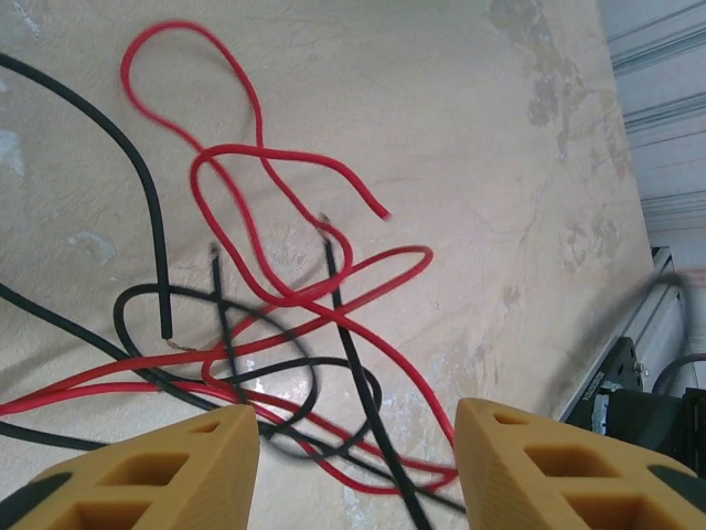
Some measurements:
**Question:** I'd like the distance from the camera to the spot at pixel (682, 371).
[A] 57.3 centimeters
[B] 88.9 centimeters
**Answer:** A

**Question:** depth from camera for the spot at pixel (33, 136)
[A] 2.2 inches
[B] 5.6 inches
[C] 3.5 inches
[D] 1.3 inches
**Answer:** B

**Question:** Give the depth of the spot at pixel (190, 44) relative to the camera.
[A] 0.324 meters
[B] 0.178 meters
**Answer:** B

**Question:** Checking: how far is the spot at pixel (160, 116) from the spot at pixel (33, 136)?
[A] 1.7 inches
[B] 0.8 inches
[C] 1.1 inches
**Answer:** A

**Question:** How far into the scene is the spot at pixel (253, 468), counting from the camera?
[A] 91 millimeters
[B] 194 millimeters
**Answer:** A

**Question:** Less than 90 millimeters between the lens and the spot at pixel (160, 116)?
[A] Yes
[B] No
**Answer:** B

